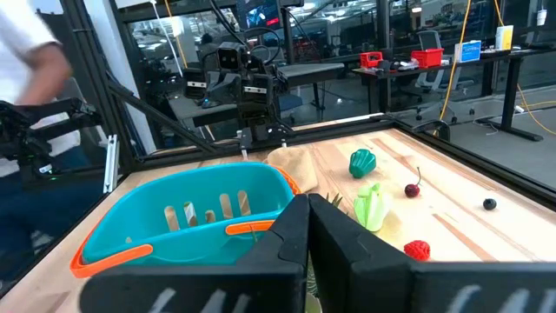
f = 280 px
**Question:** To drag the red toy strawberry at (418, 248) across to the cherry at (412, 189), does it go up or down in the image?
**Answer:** Up

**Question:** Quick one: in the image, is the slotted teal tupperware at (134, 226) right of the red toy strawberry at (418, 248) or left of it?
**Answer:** Left

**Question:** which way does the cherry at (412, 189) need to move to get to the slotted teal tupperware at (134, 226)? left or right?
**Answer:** Left

